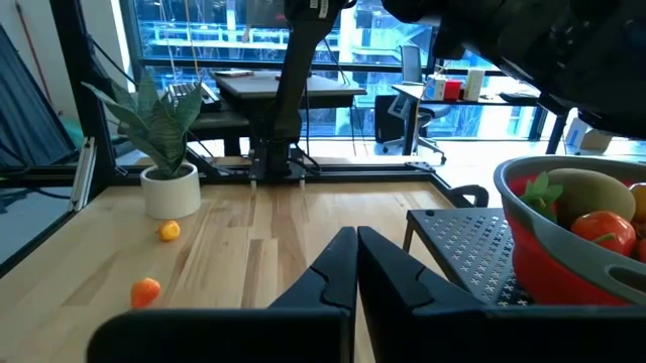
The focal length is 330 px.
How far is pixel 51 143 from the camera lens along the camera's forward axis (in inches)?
100.82

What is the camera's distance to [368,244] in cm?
8.9

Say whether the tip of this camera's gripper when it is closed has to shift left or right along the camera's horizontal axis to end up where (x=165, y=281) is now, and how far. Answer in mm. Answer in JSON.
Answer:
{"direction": "left", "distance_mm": 232}

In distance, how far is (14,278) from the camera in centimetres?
42.7

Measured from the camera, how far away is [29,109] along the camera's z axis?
2.384 metres

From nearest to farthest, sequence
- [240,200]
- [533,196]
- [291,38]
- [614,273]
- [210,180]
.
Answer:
[614,273] < [533,196] < [291,38] < [240,200] < [210,180]

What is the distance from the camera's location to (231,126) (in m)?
1.005

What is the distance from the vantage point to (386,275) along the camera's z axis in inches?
2.77

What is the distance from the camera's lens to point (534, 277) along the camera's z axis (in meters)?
0.219

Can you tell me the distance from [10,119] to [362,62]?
117.05 inches

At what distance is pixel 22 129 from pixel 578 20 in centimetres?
313.5

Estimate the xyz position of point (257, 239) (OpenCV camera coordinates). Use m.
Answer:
(-0.119, 0.096, 0.540)

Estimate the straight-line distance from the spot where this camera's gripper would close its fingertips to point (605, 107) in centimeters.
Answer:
15.9

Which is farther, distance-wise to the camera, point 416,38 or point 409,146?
point 416,38

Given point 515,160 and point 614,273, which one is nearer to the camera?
point 614,273

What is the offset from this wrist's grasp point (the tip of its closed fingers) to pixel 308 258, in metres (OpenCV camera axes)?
(-0.043, 0.099, 0.387)

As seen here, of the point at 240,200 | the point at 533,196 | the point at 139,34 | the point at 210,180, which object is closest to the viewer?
the point at 533,196

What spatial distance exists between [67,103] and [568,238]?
3931 mm

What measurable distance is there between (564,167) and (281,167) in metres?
0.563

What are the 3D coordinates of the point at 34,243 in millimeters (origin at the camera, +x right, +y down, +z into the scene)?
(-455, 96, 498)

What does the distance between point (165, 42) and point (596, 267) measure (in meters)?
3.924

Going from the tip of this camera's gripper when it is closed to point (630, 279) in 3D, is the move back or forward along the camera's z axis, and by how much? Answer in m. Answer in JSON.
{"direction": "forward", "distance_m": 0.032}

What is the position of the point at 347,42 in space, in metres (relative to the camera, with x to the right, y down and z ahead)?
(0.186, -1.456, 3.425)

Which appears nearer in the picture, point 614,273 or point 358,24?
point 614,273

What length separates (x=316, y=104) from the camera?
1141 millimetres

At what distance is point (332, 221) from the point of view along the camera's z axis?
1.975 feet

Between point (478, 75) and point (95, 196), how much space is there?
8.085ft
